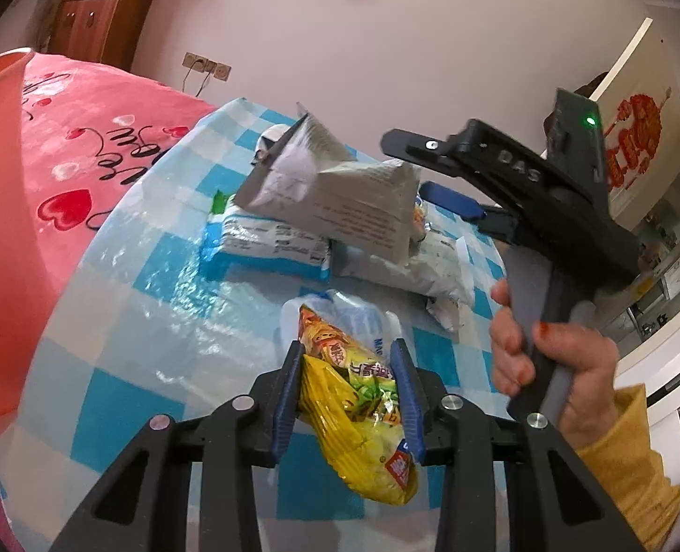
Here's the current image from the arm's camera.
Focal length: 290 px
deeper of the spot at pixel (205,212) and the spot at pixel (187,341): spot at pixel (205,212)
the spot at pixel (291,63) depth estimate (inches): 44.9
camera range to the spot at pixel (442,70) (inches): 41.0
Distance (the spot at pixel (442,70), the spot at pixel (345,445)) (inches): 58.4
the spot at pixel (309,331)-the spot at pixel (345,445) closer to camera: spot at pixel (345,445)
